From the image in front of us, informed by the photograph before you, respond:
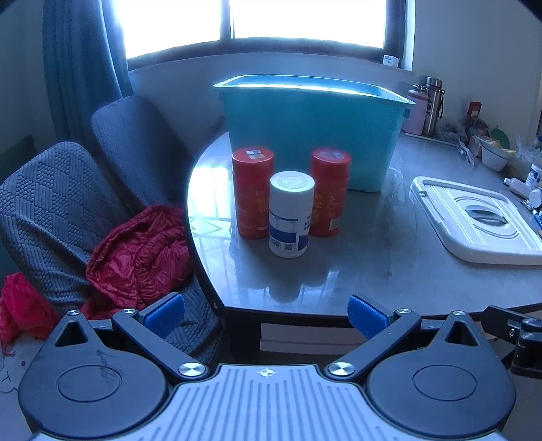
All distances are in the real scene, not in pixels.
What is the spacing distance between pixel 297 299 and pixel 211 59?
912 millimetres

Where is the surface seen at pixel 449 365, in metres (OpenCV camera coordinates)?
(0.051, 0.038, 0.053)

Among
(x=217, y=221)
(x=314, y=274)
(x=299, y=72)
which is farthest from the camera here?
(x=299, y=72)

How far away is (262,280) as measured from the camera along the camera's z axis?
28.1 centimetres

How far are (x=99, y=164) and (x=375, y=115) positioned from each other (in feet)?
2.44

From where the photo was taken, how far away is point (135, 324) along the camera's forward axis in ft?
0.27

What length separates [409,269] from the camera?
0.29 m

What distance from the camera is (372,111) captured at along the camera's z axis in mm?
318

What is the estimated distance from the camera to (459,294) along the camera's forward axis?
25.2 centimetres

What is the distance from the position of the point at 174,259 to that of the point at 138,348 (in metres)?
0.62

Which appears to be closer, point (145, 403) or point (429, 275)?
point (145, 403)

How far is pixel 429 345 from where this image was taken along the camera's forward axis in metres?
0.06

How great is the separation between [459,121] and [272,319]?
109.9 centimetres

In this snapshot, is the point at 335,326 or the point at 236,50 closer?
the point at 335,326

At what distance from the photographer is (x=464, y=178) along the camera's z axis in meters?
0.52

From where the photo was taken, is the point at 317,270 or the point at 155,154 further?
the point at 155,154

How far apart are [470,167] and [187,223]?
0.80m

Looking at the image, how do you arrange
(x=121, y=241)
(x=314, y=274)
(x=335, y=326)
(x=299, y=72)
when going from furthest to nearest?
(x=299, y=72) → (x=121, y=241) → (x=314, y=274) → (x=335, y=326)

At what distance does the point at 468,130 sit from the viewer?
2.448 ft

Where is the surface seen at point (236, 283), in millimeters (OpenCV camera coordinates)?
(-37, 54, 276)

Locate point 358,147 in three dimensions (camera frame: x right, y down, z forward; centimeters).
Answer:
(13.7, -13.6, 36.6)

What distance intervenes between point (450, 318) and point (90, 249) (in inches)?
29.36

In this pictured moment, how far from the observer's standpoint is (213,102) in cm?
88.4
